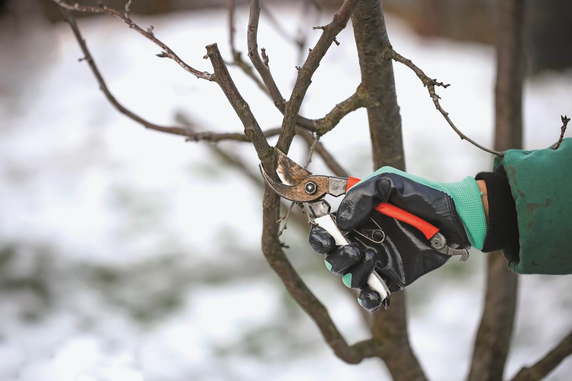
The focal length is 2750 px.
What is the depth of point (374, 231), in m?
2.735
